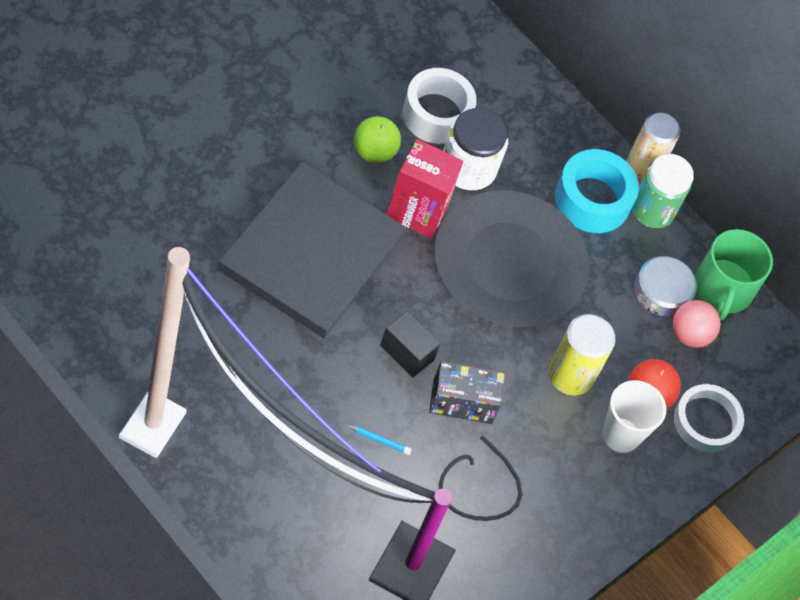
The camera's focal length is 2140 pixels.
the can seen at (x=664, y=285) further than 440 cm from cam
(Y/N)
N
Checking: how far is pixel (x=597, y=52) from the can seen at (x=664, y=285)? Round it.
60 cm
distance camera pixel (x=539, y=317)
Round it.
301 cm
Roughly how far is pixel (x=224, y=239) from pixel (x=539, y=317) in the actual scene? Round it.
46 cm
Next, the distance between pixel (x=480, y=131) and pixel (x=581, y=284). Round it.
26 cm
Need the farther of pixel (x=480, y=131) and pixel (x=597, y=52) from the camera.
Pixel (x=597, y=52)
How far does the camera sit from pixel (x=497, y=277)? Round it.
305 cm
Depth of pixel (x=581, y=284) from the viewer? Round it.
305 cm
